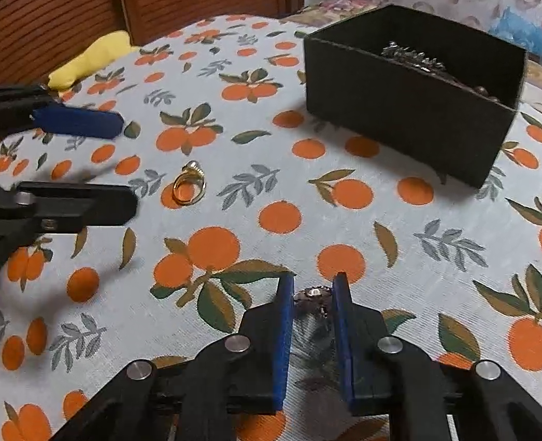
- distance camera to the spot at (128, 148): 21.2 cm
- distance camera to the spot at (348, 169): 17.5 cm
- distance camera to the spot at (131, 260): 15.4 cm
- distance camera to the spot at (140, 70): 29.8 cm
- distance camera to the spot at (255, 36): 31.9 cm
- distance camera to the spot at (439, 174): 16.6 cm
